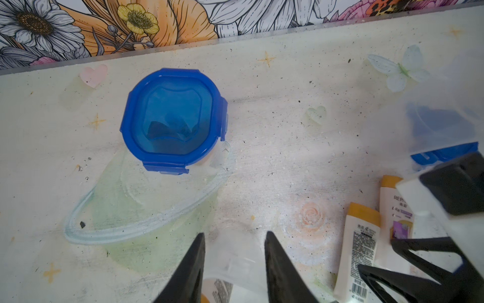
Operator: I need the width of the blue lid at (x=170, y=110). Answer in cm. A rough figure will do. Reply in plain English.
Robot: Close to 8cm.
Operator: Depth reading at the small white toothpaste tube at (x=362, y=223)? Answer in cm. A rough figure will do. Reply in plain English.
Robot: It's roughly 23cm from the lens.
Operator: How far into the scene is the blue lid at (x=170, y=110), counting from the camera? Answer in cm. A rough figure will do. Reply in plain English.
Robot: 14cm.
